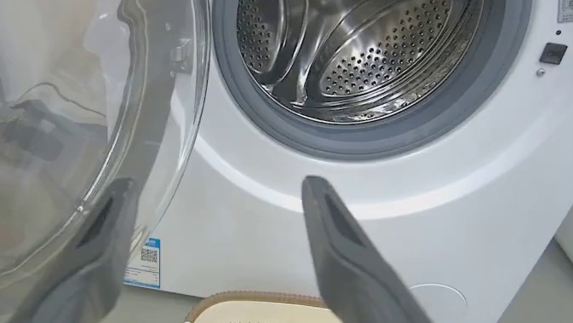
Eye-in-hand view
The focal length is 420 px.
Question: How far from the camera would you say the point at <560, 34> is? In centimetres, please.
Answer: About 47.2 cm.

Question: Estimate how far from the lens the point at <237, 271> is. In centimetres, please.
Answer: About 62.8 cm.

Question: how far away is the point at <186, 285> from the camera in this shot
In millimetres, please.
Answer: About 648 mm.

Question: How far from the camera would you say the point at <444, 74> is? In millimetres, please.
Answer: About 540 mm.

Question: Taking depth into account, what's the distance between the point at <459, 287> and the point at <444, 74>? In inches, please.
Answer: About 12.1 in.

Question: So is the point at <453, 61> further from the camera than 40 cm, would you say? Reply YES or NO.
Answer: YES.

